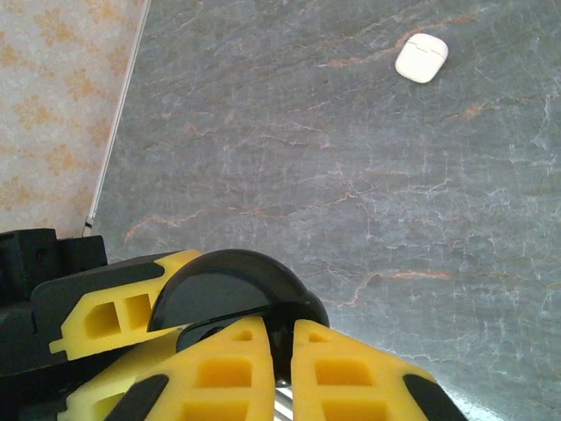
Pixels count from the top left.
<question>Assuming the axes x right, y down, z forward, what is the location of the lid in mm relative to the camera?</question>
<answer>(-15, 20, 97)</answer>
